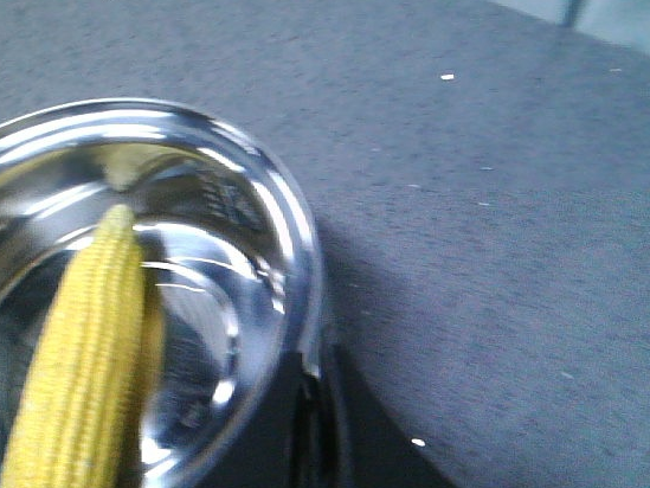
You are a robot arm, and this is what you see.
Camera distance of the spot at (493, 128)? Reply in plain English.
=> That's 46.5 centimeters.
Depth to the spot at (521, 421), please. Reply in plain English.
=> It's roughly 35.2 centimeters from the lens.
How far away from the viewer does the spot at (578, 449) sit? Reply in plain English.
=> Maybe 34.3 centimeters.
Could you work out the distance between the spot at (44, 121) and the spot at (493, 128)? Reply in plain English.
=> approx 32.5 centimeters
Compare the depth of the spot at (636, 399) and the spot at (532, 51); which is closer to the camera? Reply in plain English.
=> The closer one is the spot at (636, 399).
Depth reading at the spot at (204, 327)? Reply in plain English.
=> That's 32.9 centimeters.
